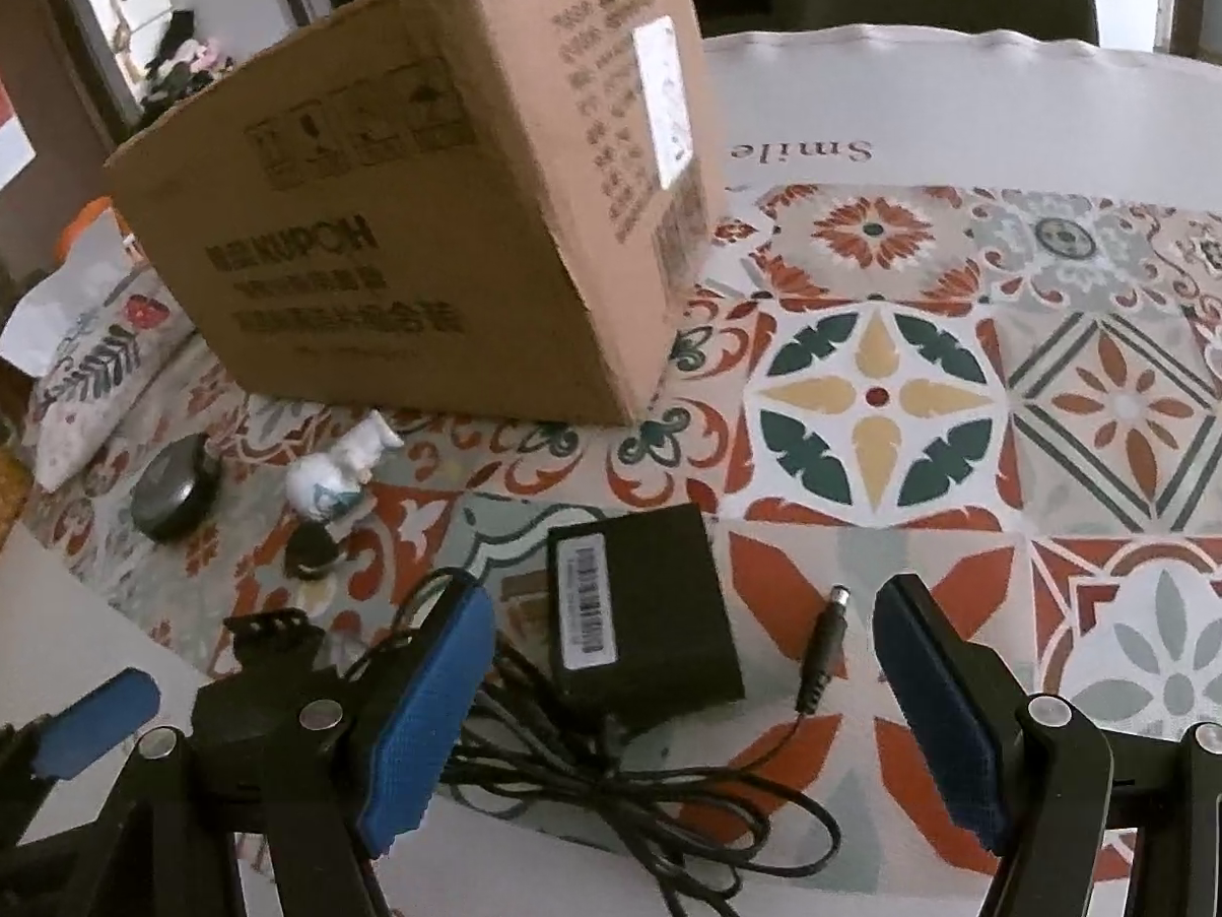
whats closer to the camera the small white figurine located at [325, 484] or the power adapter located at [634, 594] the power adapter
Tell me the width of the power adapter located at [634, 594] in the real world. 4.0 centimeters
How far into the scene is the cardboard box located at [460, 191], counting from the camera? 14.1 centimeters
